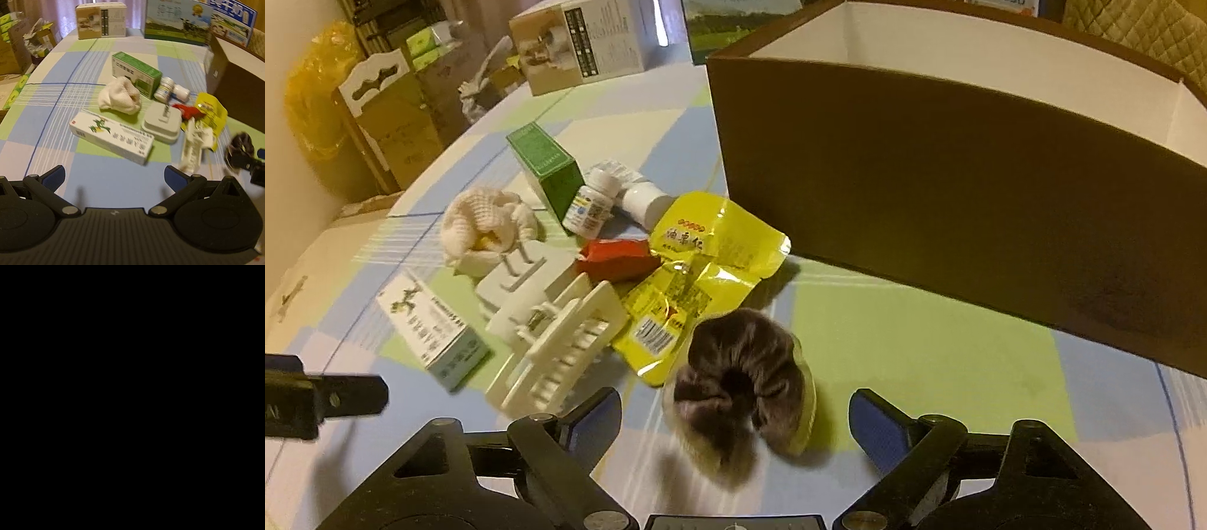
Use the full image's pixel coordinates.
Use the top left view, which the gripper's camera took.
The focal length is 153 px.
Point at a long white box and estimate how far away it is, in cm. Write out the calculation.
Position in the image: (111, 137)
Edge pixels: (105, 148), (116, 121)
Size in the image = √((116 - 105)² + (148 - 121)²) = 29 px
Physical size ≈ 4.4 cm
Depth = focal length × physical size / size in the image = 153 × 4.4 / 29 = 23.2 cm
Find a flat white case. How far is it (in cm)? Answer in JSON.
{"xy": [162, 120], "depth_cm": 22.8}
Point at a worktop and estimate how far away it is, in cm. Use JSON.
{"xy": [53, 114], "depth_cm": 27.9}
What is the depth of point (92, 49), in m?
0.440
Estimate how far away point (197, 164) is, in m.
0.197
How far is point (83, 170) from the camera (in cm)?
21.2
